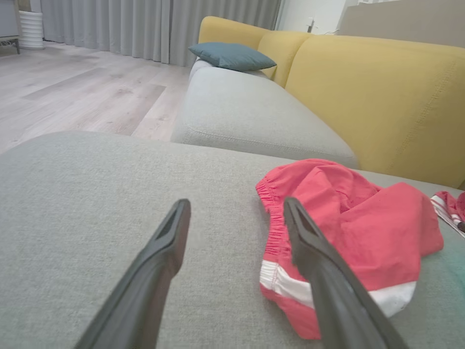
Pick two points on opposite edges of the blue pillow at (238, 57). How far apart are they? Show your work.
Real size ≈ 64.4 cm
Edges: (189, 47), (275, 65)
Size in the image = √((275 − 189)² + (65 − 47)²) = 88 px
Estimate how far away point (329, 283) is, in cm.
6.7
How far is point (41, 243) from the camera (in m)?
0.208
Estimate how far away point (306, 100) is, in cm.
122.8
